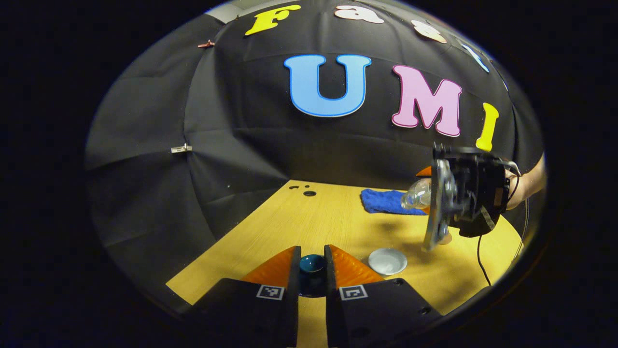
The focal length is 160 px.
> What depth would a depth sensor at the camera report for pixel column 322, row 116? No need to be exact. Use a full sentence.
Pixel column 322, row 116 has a depth from the camera of 0.55 m.
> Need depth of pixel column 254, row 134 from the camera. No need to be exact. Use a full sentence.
Pixel column 254, row 134 lies at roughly 0.65 m from the camera.
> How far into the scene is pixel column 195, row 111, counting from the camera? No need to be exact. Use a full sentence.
Looking through the camera, pixel column 195, row 111 is about 0.49 m away.
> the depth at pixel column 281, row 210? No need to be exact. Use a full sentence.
The camera is separated from pixel column 281, row 210 by 0.50 m.
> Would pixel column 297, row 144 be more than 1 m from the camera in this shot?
no
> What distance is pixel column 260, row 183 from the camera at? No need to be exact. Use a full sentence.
Pixel column 260, row 183 is at a depth of 0.75 m.
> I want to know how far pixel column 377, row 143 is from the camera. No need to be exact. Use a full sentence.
Pixel column 377, row 143 has a depth from the camera of 0.57 m.
